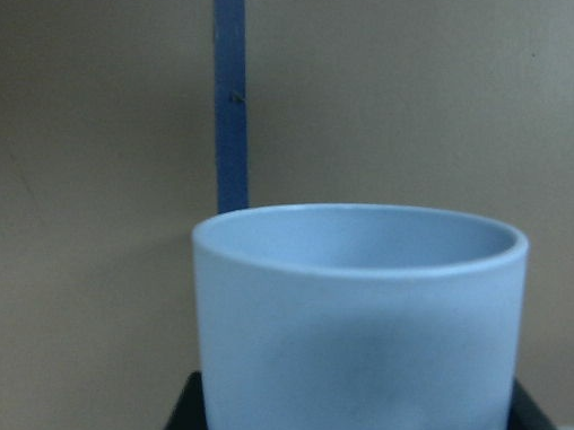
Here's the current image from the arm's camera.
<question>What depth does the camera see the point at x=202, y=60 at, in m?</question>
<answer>It's roughly 0.170 meters from the lens.</answer>
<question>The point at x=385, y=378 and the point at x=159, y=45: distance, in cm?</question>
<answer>It's about 12.4 centimeters.</answer>
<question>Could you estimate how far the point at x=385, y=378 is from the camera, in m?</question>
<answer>Estimated at 0.101 meters.</answer>
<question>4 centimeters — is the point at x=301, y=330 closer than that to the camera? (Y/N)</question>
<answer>N</answer>
